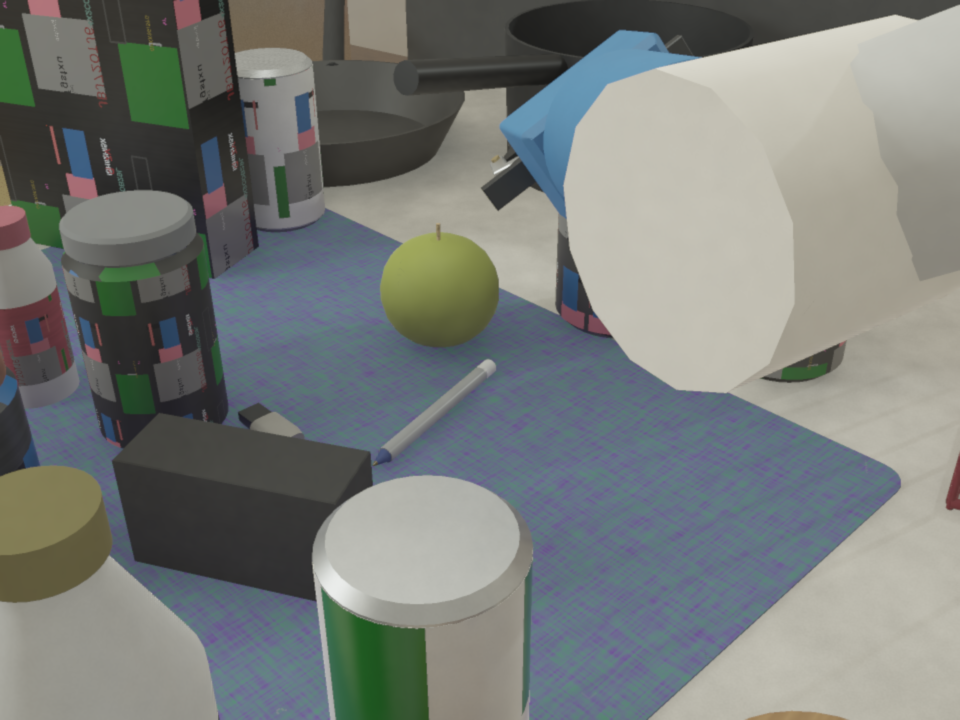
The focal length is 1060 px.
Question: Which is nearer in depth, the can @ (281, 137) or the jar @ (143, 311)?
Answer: the jar

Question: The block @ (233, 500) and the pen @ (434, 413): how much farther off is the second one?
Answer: 129mm

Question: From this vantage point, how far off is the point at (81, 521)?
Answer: 223mm

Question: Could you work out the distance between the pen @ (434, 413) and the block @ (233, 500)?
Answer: 154mm

